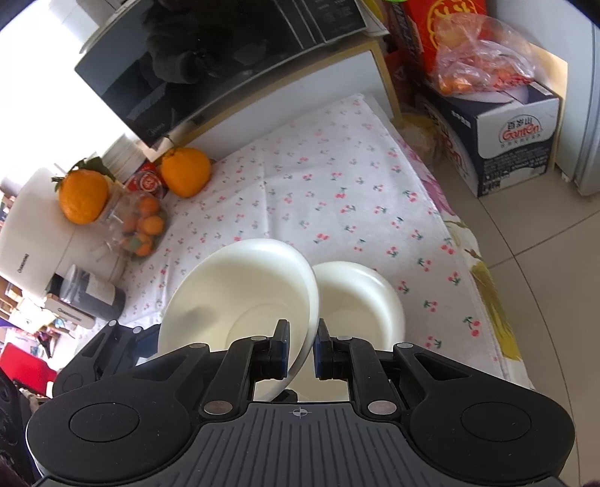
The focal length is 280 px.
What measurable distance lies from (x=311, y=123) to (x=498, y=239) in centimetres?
47.7

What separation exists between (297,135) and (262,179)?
4.34 inches

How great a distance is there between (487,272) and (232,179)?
0.424 m

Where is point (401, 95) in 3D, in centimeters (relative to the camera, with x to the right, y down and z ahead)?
(29.9, -48.5, 69.4)

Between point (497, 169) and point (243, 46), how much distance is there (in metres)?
0.584

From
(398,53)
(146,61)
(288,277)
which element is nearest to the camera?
(288,277)

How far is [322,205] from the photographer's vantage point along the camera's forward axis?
1.152 feet

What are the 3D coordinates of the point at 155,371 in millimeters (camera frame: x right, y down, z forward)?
(-43, 34, 71)

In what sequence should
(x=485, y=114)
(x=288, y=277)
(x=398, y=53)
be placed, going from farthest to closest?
(x=398, y=53) > (x=485, y=114) > (x=288, y=277)

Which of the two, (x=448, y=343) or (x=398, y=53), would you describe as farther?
(x=398, y=53)

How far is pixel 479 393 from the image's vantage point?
0.056 metres

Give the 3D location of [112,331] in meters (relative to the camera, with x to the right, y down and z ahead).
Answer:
(-0.141, 0.055, 0.171)

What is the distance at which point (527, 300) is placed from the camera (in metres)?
0.433

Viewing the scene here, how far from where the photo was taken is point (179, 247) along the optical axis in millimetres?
450

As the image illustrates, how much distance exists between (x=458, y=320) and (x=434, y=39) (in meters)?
0.602

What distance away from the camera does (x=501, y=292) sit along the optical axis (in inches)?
18.51

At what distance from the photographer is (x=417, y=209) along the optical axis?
0.917 ft

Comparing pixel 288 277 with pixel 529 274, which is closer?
pixel 288 277

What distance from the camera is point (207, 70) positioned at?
36.9 centimetres

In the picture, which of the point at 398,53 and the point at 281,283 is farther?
the point at 398,53

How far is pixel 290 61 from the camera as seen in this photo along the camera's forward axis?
451 mm

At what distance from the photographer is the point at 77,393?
4.9 cm

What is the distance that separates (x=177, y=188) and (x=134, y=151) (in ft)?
0.446
